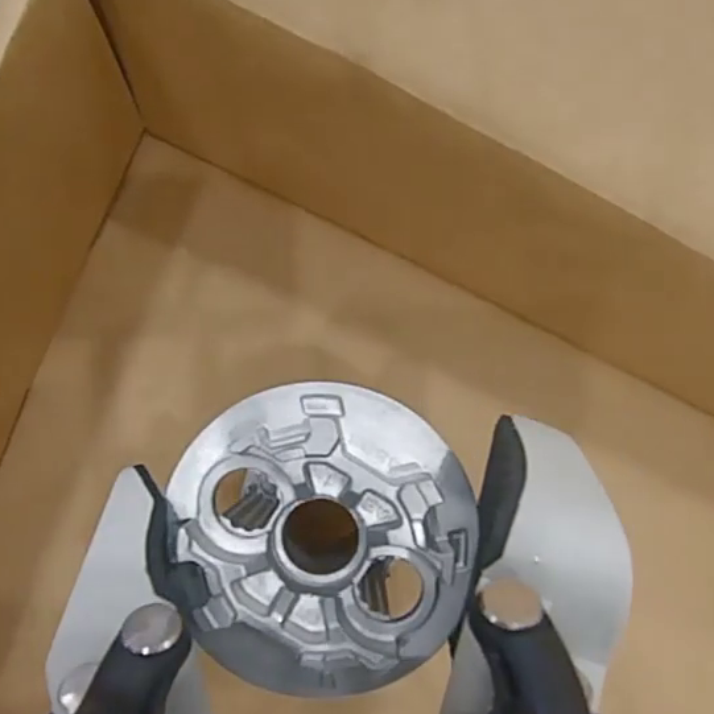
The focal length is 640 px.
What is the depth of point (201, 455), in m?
0.110
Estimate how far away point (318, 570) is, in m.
0.107
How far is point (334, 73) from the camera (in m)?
0.103
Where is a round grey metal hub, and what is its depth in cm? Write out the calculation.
Location: (289, 533)
Edges: (300, 382), (354, 692)
Apparent size = sqrt((354 - 300)^2 + (692 - 382)^2) = 315 px
Actual size ≈ 5.4 cm
Depth = focal length * actual size / apparent size = 640 * 5.4 / 315 = 11.0 cm
